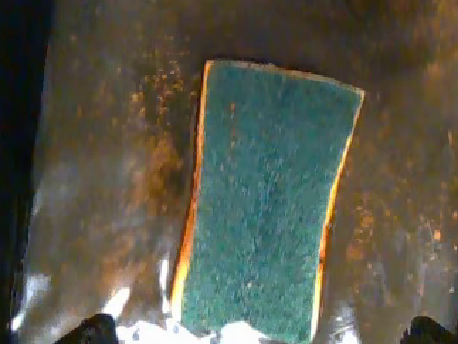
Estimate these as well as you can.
how wide the sponge at pixel [267, 198] is? Report lengths in centimeters. Leave out the unit.
Answer:
4.5
How far back from the lens is the sponge at pixel [267, 198]? Report lengths in centimeters. Leave out the unit.
Answer:
14.9
Need the sponge at pixel [267, 198]'s length. Report lengths in centimeters. Leave out the unit.
Answer:
8.5
